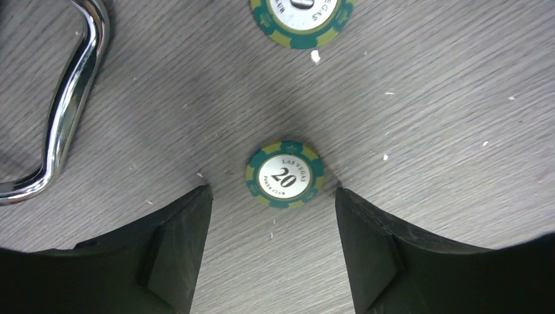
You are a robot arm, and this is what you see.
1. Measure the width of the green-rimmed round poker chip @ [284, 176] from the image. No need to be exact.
4 cm
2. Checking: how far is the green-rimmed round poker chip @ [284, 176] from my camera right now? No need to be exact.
14 cm
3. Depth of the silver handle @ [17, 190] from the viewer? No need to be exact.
13 cm
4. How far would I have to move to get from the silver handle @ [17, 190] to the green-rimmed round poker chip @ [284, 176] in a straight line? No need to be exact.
13 cm
